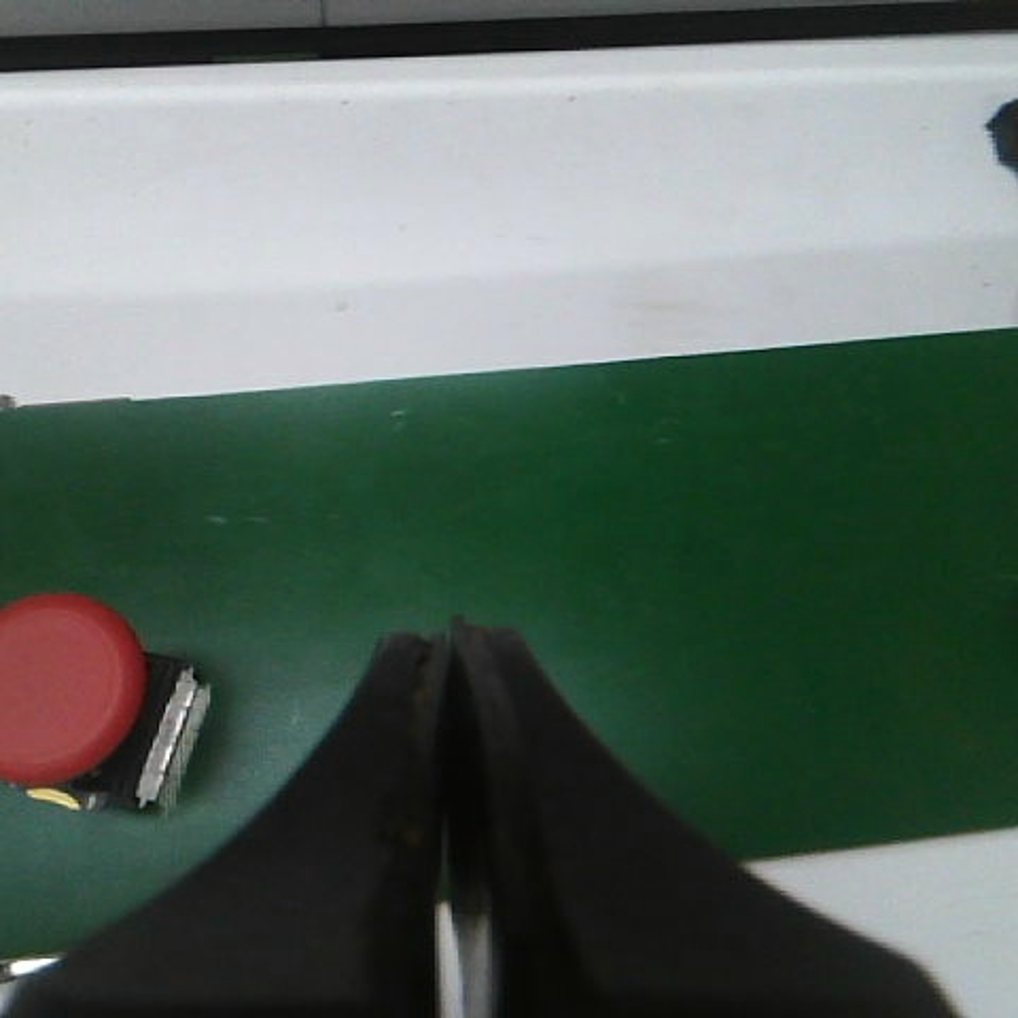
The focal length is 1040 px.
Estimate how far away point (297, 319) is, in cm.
39.4
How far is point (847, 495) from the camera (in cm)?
30.7
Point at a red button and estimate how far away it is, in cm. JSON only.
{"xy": [47, 677], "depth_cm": 22.6}
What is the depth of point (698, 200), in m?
0.42
